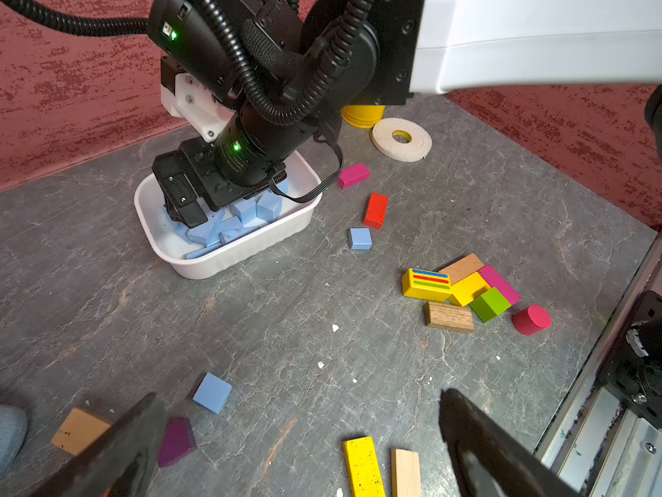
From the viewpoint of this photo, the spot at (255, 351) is 33.7 cm away.
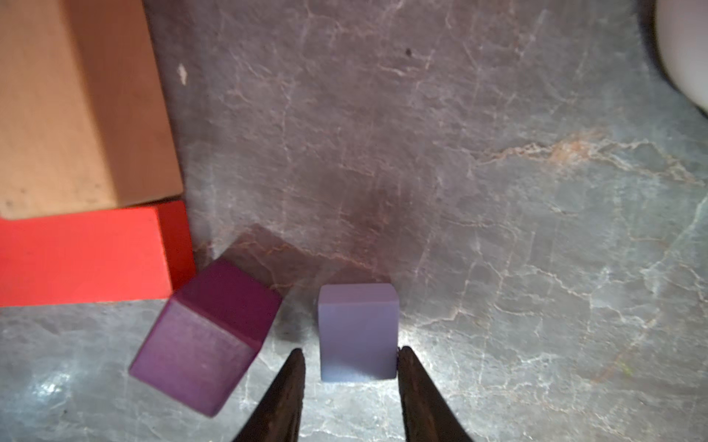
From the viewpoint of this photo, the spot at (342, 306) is 8.7 cm away.
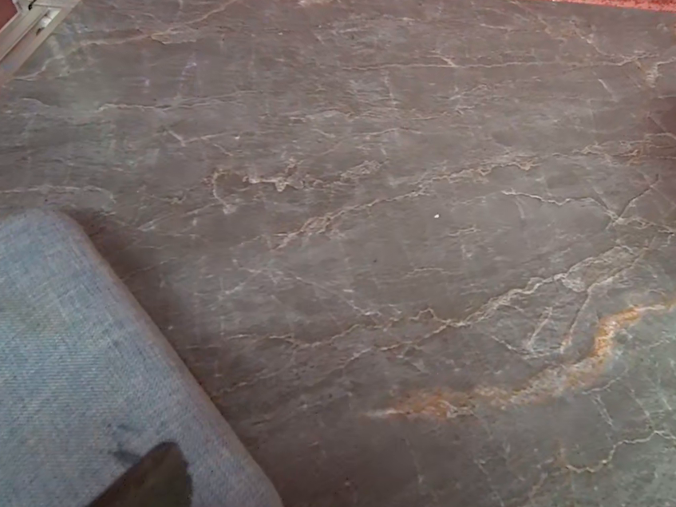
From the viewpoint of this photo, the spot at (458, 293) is 23.1 cm away.
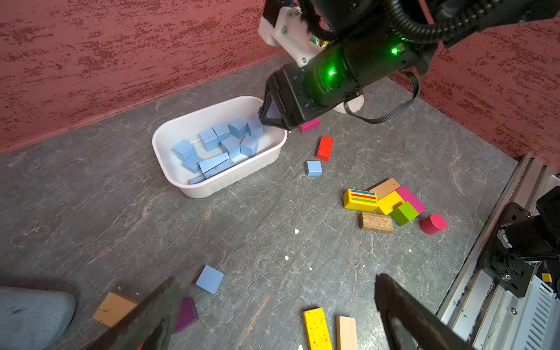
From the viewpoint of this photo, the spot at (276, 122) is 28.5 cm away.
